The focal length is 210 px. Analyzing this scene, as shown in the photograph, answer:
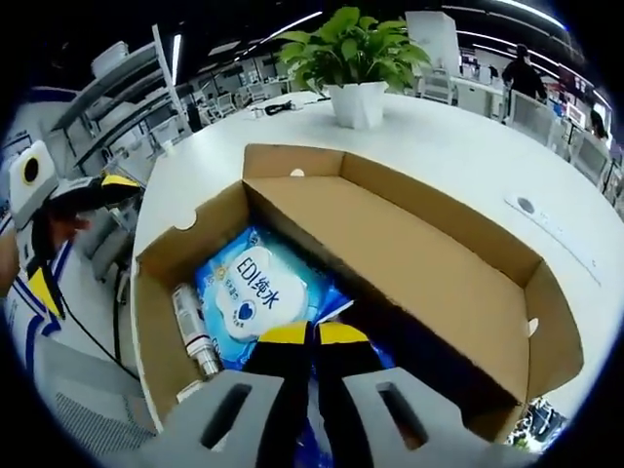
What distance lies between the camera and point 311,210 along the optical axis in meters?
0.165

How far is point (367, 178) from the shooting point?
0.263 meters

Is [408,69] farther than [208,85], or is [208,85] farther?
[208,85]

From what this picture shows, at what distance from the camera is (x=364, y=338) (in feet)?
0.275

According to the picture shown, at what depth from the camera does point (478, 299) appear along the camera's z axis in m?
0.099

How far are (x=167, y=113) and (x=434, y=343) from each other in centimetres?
582.3

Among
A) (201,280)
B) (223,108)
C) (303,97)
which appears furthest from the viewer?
(223,108)

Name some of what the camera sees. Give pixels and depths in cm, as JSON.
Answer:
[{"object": "small bottle", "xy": [196, 336], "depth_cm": 15.2}, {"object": "box", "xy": [459, 283], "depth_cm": 11.3}, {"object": "blue pack", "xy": [255, 292], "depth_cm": 16.3}]

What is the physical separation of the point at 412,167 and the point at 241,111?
135.4 cm

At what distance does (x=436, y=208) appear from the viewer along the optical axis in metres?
0.197

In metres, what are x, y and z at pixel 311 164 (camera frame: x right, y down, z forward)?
(-0.002, -0.089, 0.262)

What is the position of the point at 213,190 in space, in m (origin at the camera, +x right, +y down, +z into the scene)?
(-0.222, -0.092, 0.414)

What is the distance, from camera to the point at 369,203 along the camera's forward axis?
0.216 m

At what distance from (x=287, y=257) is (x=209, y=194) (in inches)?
12.69

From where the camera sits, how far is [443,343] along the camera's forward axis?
71 millimetres

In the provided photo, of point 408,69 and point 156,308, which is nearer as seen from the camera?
point 156,308

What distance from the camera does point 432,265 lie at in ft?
0.416

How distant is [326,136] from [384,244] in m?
0.427
